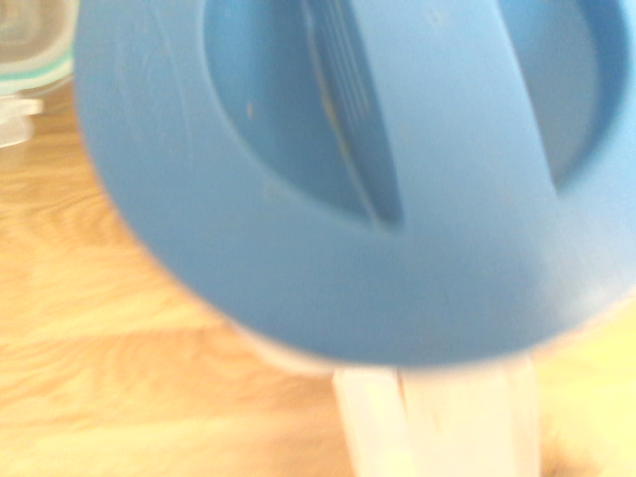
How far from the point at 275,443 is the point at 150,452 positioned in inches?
2.63

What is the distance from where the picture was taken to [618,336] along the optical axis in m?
0.363

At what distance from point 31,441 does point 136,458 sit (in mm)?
56

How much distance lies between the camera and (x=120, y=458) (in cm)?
32.2

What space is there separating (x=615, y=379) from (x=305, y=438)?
0.608 ft

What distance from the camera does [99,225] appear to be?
0.350 meters

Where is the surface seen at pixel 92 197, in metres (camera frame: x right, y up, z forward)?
(-0.131, 0.025, 0.354)

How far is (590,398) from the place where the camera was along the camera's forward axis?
0.353m

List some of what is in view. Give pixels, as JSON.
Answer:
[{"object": "round blue plastic pitcher lid", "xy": [348, 179]}]

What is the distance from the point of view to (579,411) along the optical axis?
35.0cm

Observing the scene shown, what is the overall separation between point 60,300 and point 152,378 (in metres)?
0.068

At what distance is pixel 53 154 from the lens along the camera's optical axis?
0.357 m

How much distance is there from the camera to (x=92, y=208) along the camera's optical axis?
352 mm

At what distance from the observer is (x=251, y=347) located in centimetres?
34.2

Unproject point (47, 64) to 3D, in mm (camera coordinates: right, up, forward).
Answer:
(-139, 91, 313)
